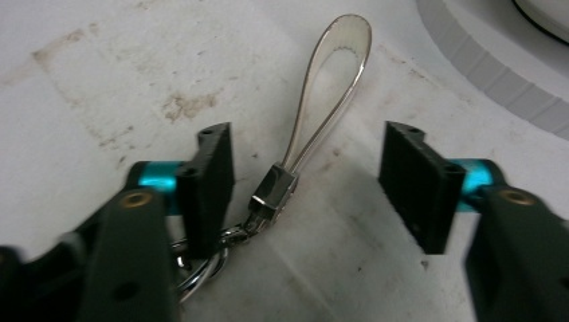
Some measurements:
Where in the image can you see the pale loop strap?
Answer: (x=332, y=86)
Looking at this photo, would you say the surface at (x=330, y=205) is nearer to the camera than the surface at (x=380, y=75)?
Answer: yes
